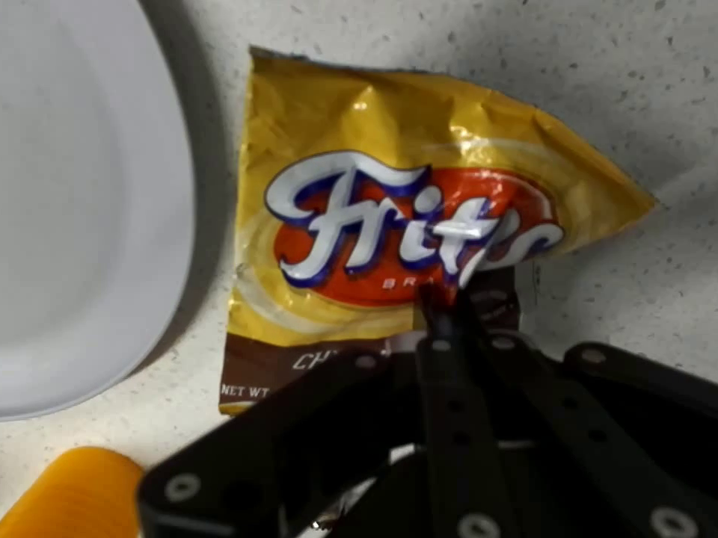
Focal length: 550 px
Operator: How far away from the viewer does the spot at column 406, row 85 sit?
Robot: 12.4 cm
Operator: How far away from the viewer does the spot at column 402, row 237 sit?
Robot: 14.2 cm
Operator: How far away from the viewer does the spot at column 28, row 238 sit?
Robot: 22.2 cm
